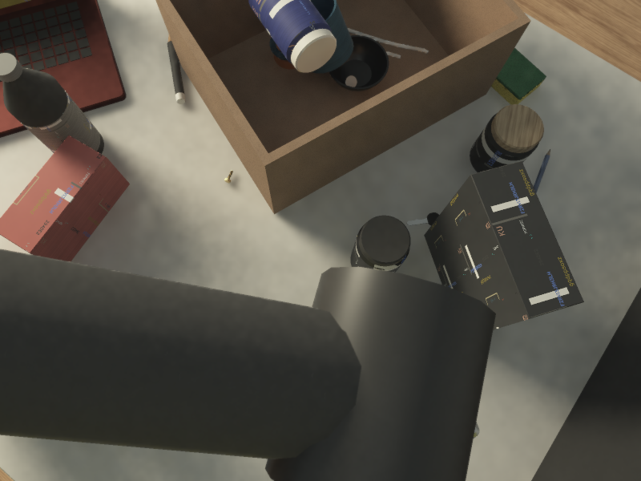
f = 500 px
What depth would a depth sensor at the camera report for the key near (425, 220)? 74.3 cm.
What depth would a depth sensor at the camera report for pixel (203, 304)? 22.9 cm.
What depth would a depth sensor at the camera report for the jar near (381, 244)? 61.4 cm.
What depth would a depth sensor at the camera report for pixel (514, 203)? 51.9 cm.
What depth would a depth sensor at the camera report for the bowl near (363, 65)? 81.2 cm.
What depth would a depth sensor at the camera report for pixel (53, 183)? 64.9 cm.
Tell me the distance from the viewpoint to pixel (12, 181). 74.7 cm.
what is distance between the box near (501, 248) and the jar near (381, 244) 15.4 cm.
